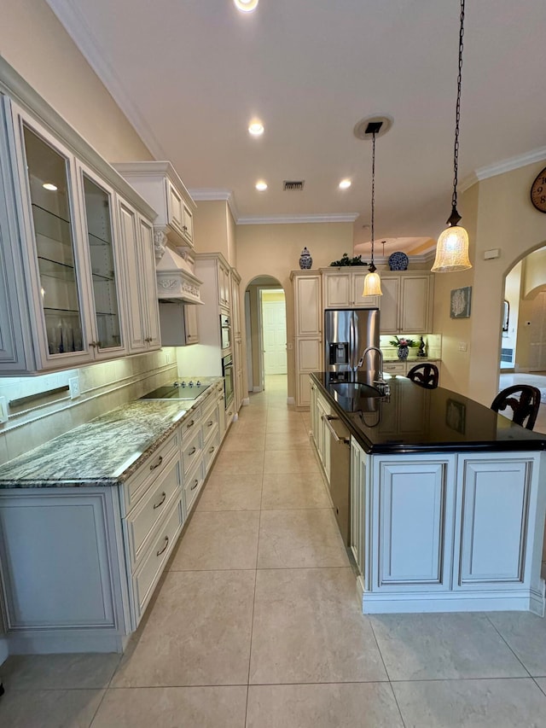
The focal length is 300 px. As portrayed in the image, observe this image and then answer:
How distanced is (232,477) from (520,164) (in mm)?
5005

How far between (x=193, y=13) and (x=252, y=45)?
1.37 feet

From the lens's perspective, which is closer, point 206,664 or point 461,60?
point 206,664

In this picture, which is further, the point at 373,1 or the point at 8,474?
the point at 373,1

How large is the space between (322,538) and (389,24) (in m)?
3.50

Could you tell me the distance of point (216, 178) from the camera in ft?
12.8

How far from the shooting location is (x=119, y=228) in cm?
184

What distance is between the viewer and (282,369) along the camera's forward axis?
9.38 m

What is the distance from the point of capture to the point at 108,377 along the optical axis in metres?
2.22

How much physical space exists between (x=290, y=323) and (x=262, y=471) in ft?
10.2

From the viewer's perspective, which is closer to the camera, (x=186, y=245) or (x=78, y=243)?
(x=78, y=243)

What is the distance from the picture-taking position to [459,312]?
4543mm

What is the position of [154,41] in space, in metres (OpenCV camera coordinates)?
(-0.81, -2.21, 2.04)

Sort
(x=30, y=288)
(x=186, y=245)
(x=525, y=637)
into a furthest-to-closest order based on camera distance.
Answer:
(x=186, y=245) → (x=525, y=637) → (x=30, y=288)

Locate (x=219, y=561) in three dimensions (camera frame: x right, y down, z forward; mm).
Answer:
(-343, 1267, 1920)

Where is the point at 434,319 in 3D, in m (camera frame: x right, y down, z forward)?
(2.95, -0.81, 5.45)

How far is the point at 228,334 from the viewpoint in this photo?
13.9ft

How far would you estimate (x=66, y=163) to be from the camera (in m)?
1.38

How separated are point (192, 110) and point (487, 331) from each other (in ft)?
14.2

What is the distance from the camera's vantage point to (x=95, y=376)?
6.78 feet

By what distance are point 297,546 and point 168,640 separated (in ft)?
2.95

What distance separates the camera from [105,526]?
128 centimetres

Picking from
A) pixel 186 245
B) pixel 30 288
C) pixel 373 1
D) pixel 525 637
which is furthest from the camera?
pixel 186 245
